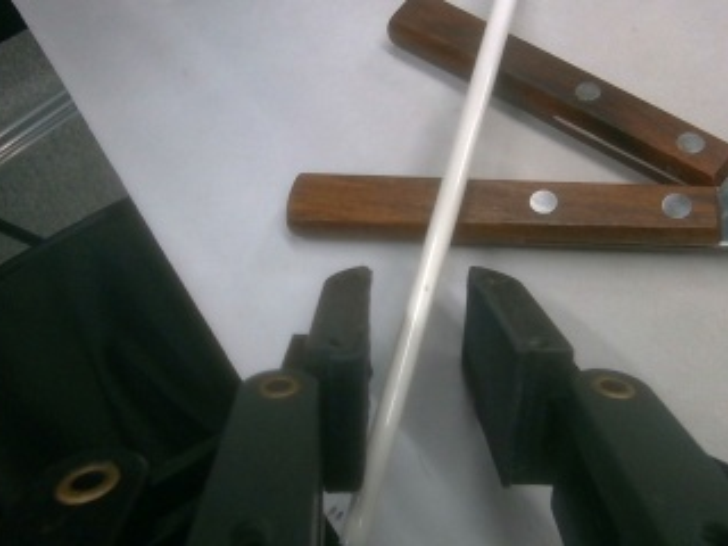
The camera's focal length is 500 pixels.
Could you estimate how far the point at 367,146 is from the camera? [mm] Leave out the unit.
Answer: 138
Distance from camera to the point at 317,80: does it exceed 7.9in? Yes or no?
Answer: No
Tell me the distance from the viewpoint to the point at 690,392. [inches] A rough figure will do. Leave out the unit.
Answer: 4
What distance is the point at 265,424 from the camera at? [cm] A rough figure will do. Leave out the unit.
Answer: 6
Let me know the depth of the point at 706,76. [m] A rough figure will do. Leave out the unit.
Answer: 0.13
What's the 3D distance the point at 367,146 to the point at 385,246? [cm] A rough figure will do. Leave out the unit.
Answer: 3
